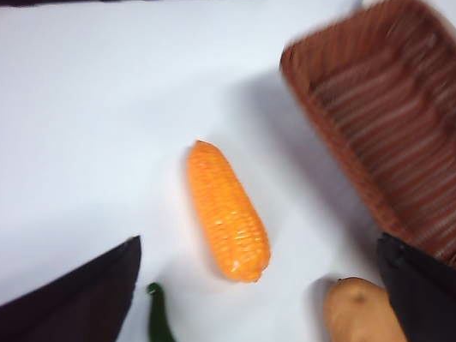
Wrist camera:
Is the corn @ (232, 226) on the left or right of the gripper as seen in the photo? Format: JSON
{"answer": "left"}
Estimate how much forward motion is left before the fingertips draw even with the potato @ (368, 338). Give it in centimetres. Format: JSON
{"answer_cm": 11.1}
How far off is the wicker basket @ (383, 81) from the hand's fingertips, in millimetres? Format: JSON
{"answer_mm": 354}
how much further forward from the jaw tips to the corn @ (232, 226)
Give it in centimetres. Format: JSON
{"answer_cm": 15.8}
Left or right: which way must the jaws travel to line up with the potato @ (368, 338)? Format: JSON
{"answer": "right"}
